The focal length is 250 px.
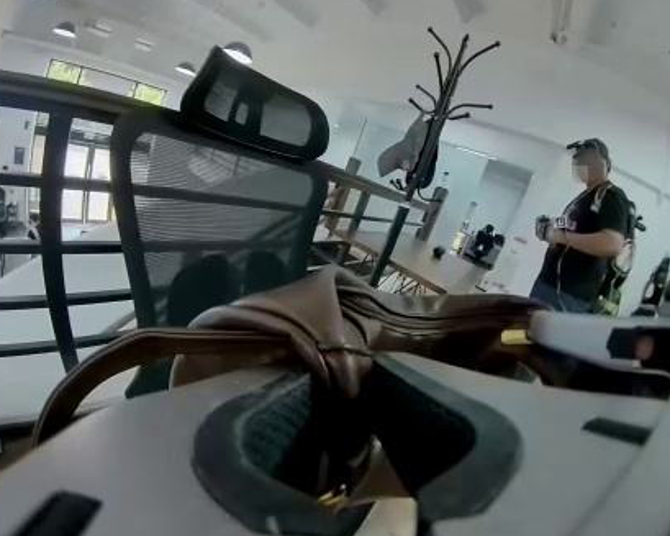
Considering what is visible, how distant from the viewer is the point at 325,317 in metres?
0.109

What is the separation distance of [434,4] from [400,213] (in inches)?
134.81

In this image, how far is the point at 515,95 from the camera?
2.087 meters

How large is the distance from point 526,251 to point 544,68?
243.3 centimetres

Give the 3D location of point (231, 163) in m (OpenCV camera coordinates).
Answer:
(-0.207, -0.202, 0.441)

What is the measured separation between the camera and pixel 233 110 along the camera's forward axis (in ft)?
1.303

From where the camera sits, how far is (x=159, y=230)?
0.368 meters

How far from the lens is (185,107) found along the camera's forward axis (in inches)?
12.23

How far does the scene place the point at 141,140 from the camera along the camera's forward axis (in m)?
0.300

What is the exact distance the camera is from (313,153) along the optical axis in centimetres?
56.6

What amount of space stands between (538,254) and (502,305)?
3688mm

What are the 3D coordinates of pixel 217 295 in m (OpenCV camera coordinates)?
(-0.242, 0.062, 0.489)

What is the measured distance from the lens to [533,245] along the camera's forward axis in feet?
9.400

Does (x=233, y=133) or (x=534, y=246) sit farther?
(x=534, y=246)

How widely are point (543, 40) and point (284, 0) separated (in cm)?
376.8

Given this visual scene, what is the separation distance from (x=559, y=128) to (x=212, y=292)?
3.621 meters

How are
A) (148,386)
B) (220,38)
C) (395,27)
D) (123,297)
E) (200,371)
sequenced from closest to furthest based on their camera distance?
(200,371)
(148,386)
(123,297)
(395,27)
(220,38)

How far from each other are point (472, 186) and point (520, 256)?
1.360 metres

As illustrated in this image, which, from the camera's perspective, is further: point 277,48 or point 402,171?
point 277,48

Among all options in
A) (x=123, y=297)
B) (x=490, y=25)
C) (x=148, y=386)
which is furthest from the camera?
(x=490, y=25)

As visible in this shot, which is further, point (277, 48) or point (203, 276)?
point (277, 48)

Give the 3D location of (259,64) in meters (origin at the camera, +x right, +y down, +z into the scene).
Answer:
(-1.485, -3.765, 3.614)

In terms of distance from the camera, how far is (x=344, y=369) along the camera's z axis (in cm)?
10.1
